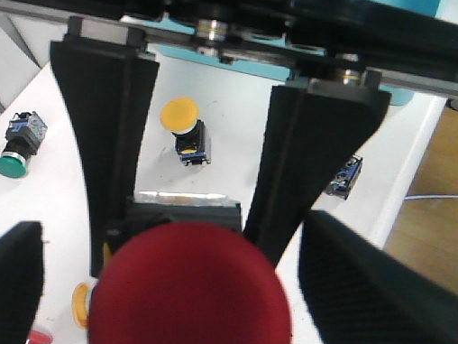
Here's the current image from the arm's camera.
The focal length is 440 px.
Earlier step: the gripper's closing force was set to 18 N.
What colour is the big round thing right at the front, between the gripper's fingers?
Red

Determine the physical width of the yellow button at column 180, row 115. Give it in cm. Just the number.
3.6

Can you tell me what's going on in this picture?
A black gripper is close around a round red object, with several small black parts with coloured caps scattered on a white surface and something teal at the top.

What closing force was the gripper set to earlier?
18 N

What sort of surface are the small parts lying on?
A white tabletop

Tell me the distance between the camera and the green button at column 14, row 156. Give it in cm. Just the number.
49.3

